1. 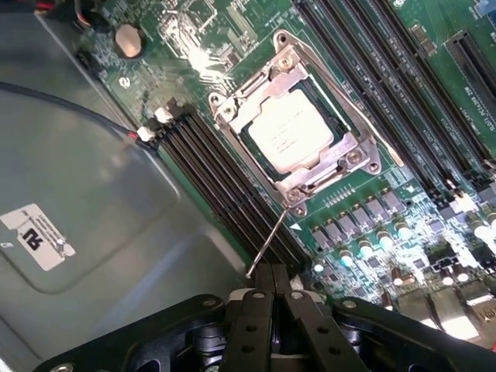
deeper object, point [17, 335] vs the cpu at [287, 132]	The cpu at [287, 132].
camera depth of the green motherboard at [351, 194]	7.8 inches.
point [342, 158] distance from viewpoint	7.5 inches.
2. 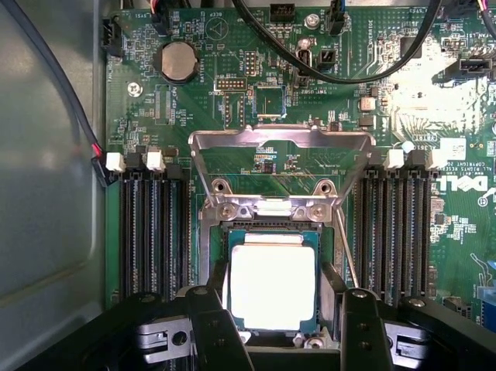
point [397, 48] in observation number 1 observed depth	6.3 inches.
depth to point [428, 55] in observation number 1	6.3 inches.
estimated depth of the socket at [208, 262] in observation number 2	6.4 inches.
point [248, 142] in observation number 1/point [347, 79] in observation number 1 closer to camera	Point [347, 79] in observation number 1.
